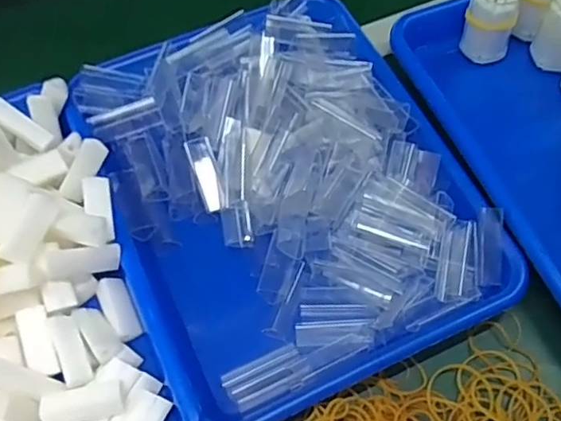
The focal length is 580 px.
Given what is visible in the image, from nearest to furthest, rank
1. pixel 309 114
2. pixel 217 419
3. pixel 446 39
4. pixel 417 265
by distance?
pixel 217 419 < pixel 417 265 < pixel 309 114 < pixel 446 39

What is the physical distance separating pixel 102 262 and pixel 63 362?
0.256 ft

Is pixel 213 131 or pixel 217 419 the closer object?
pixel 217 419

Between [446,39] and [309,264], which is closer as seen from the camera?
[309,264]

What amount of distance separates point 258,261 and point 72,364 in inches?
5.38

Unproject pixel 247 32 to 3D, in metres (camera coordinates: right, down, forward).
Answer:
(-0.026, -0.146, 0.507)

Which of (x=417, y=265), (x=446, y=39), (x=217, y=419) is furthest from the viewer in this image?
(x=446, y=39)

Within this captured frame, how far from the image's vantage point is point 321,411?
1.157 feet

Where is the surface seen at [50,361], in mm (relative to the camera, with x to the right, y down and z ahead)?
(-146, 97, 378)

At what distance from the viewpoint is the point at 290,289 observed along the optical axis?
0.402m

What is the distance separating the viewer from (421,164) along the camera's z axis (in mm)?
422

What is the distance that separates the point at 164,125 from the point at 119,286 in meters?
0.136

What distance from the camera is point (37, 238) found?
391mm

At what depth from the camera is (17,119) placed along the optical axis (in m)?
0.459

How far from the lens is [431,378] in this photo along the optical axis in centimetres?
36.6

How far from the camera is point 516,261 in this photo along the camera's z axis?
0.387 metres

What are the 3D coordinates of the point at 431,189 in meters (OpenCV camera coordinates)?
(0.110, -0.015, 0.417)

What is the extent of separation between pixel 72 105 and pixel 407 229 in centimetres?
27.7

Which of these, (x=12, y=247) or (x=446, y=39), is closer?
(x=12, y=247)

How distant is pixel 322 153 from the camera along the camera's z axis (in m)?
0.428

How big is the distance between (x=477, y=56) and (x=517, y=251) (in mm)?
197

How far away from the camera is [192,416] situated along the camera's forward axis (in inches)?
13.72

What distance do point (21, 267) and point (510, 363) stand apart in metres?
0.323
